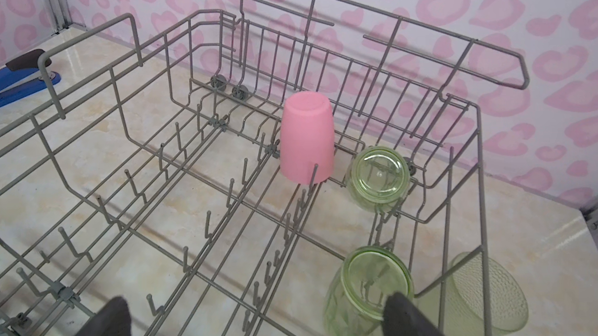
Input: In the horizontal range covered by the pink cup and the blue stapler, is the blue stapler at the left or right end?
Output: left
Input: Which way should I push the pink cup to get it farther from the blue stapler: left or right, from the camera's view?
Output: right
